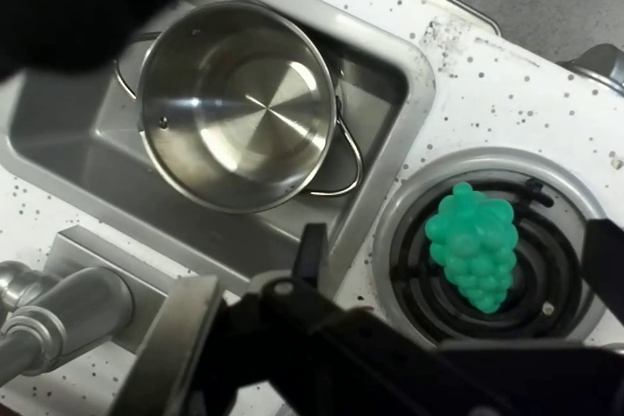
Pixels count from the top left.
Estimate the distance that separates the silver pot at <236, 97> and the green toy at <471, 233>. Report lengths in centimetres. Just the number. 21.6
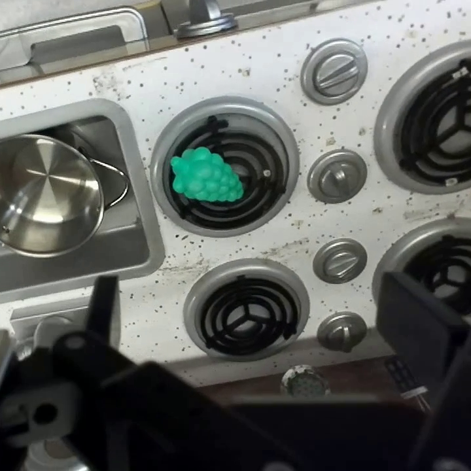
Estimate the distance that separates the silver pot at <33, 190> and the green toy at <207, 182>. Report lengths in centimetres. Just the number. 21.9
